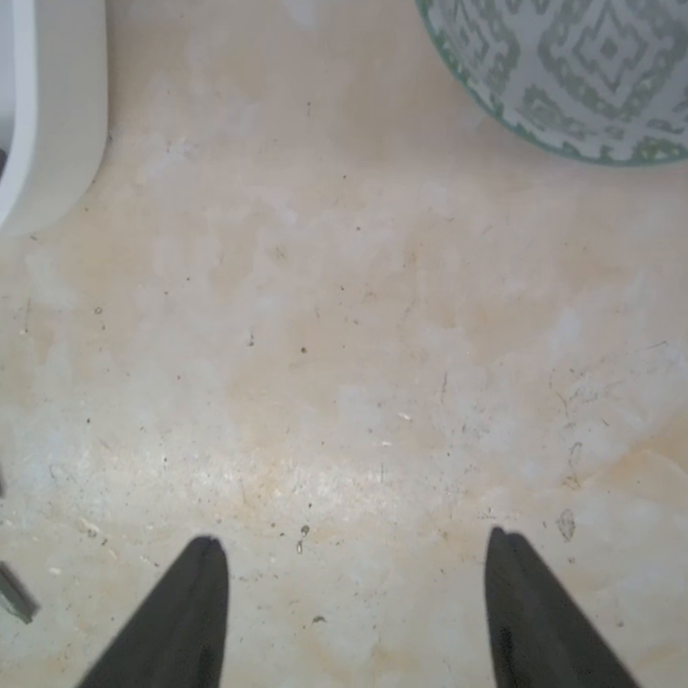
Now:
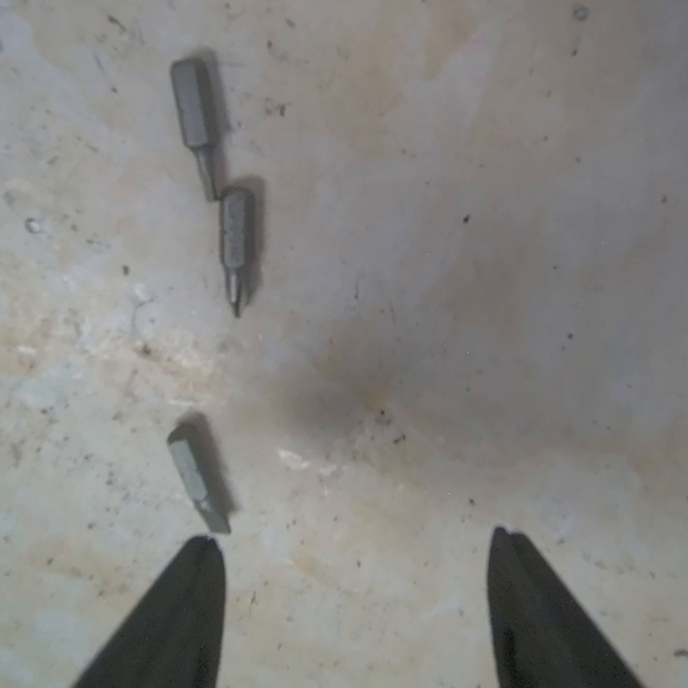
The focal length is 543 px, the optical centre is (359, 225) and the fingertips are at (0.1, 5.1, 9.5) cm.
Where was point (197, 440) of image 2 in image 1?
[2, 576]
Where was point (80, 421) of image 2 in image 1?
out of view
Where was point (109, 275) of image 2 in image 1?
out of view
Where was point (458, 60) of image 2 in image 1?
[53, 350]
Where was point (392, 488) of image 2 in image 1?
[112, 570]
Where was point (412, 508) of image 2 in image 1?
[126, 578]
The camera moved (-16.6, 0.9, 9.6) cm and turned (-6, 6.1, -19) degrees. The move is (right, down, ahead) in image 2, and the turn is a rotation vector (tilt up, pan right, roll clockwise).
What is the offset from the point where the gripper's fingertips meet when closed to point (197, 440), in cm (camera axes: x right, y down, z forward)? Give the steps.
Same point in image 1: (2, 576)
Lens distortion: small
Without the rotation = (2, 576) rotated by (6, -6.1, 19) degrees = (-158, 382)
Disparity in x = -158 − 197 = -355 px
Pixels from centre = -158 − 359 = -517 px
Depth = (focal length × move right − pixels from centre × move ahead) / disparity = (543 × (-16.6) − (-517) × 9.6) / (-355) = (-9013.8 − (-4963.2)) / (-355) = -4050.6 / (-355) = 11.4 cm
Right of the camera ≈ -3.4 cm
Down from the camera ≈ 4.2 cm
From the fingertips = (right, down, depth) − fingertips = (-3.4, 4.2, 11.4) − (0.1, 5.1, 9.5) = (-3.5, -0.9, 1.9) cm
Would the fingertips close on that exact spot? no
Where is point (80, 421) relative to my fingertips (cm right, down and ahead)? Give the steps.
Same point in image 1: out of view, so can't triangulate
Estimated depth ≈ 11.8 cm
Right of the camera ≈ -6.1 cm
Down from the camera ≈ 4.0 cm
From the fingertips = (right, down, depth) − fingertips = (-6.1, 4.0, 11.8) − (0.1, 5.1, 9.5) = (-6.2, -1.1, 2.3) cm
Would the fingertips close on that exact spot? no
